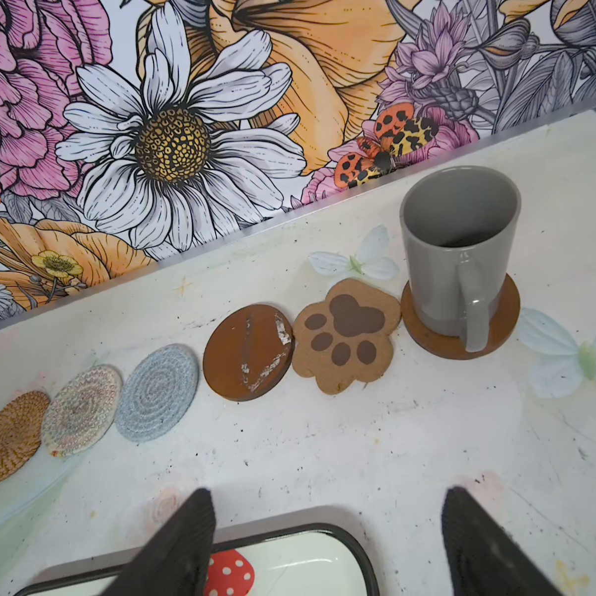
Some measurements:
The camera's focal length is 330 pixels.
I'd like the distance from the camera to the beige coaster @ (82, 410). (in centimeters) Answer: I'd say 40.9 centimeters.
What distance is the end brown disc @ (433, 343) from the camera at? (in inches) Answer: The depth is 12.6 inches.
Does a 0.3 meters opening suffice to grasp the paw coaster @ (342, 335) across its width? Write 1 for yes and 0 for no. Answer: 1
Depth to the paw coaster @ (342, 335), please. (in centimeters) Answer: 35.4 centimeters, roughly.
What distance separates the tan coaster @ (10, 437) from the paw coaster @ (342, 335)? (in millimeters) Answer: About 443 millimeters, straight-line.
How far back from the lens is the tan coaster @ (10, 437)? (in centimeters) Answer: Maybe 42.4 centimeters.
